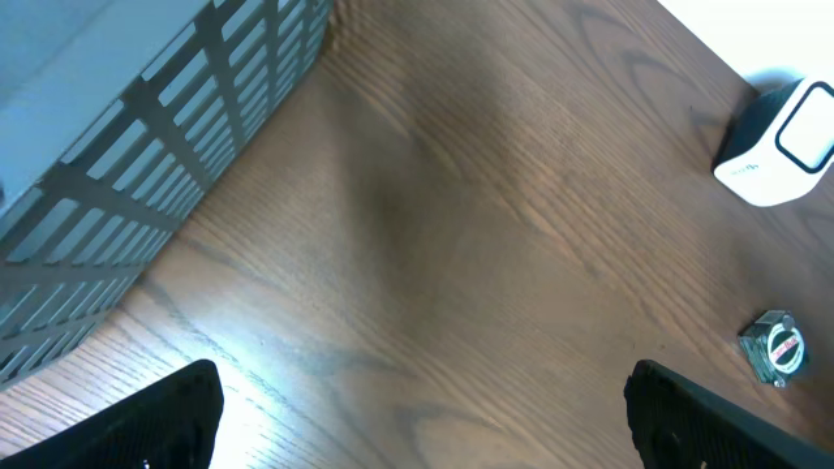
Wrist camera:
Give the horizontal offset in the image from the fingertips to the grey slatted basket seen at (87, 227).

5.7 in to the left

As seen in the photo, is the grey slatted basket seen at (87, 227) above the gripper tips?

Yes

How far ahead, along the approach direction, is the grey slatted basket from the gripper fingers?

Approx. 3.7 in

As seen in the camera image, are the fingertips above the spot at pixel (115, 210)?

No

